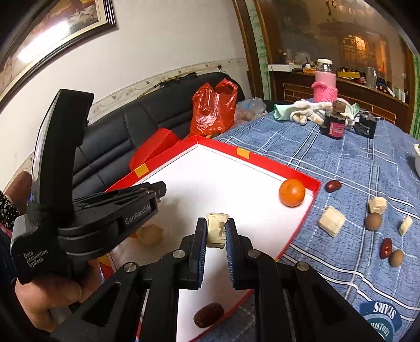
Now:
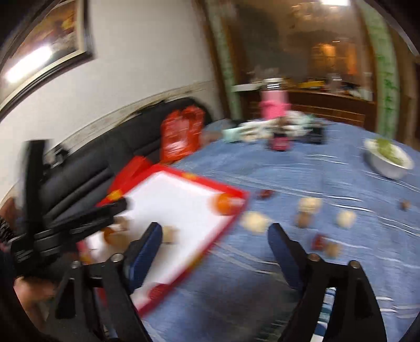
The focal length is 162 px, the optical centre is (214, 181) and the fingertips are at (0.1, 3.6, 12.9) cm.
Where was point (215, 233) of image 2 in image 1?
[289, 231]
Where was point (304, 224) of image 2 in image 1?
[373, 227]
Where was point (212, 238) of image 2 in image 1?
[287, 238]
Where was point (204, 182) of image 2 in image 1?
[262, 161]
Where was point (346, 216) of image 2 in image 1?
[406, 223]
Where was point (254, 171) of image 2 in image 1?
[311, 156]
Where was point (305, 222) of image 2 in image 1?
[375, 225]
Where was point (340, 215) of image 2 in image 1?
[401, 221]
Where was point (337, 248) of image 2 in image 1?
[400, 257]
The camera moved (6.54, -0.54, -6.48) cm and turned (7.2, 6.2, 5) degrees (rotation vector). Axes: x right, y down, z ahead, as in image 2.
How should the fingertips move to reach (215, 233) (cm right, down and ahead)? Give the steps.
In image 1: (289, 231)
Lens distortion: too large to triangulate
Estimated depth ≈ 20.8 cm
Right of the camera ≈ 0.1 cm
Down from the camera ≈ 6.9 cm
From the fingertips = (right, down, depth) - fingertips = (0.1, 6.9, 20.8) - (0.1, 3.6, 12.9) = (0.0, 3.3, 7.9) cm
Would the fingertips close on that exact spot? no
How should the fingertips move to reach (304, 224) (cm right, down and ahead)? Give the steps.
In image 1: (373, 227)
Lens distortion: too large to triangulate
Estimated depth ≈ 19.7 cm
Right of the camera ≈ 12.6 cm
Down from the camera ≈ 6.1 cm
From the fingertips = (right, down, depth) - fingertips = (12.6, 6.1, 19.7) - (0.1, 3.6, 12.9) = (12.5, 2.5, 6.8) cm
Would the fingertips close on that exact spot? no
